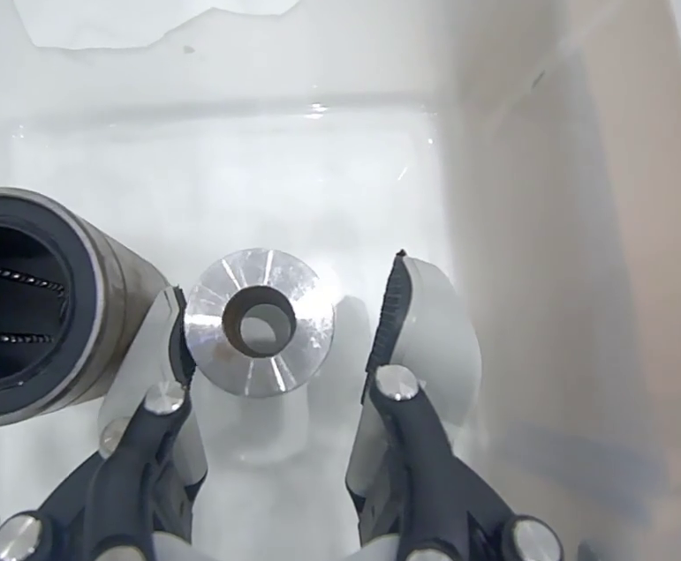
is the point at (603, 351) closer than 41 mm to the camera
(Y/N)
N

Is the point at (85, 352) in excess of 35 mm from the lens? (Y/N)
Y

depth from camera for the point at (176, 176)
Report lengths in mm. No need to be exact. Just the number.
159

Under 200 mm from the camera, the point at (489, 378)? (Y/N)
Y

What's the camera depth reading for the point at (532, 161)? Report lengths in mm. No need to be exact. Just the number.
121

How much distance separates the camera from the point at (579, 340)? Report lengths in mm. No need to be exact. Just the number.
104

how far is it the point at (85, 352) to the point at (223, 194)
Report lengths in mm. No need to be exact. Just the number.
93

